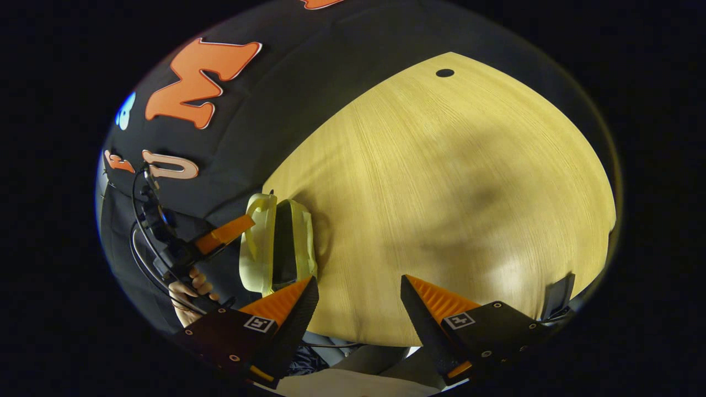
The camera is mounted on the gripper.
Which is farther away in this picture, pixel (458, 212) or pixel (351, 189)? pixel (351, 189)
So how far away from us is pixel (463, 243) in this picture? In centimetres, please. 23.0 cm
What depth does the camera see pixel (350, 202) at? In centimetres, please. 41.2 cm
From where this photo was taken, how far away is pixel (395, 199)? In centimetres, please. 33.3 cm
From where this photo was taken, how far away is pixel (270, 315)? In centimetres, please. 7.9 cm
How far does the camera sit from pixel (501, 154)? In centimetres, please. 21.0 cm
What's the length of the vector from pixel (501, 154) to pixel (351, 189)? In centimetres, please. 33.6 cm
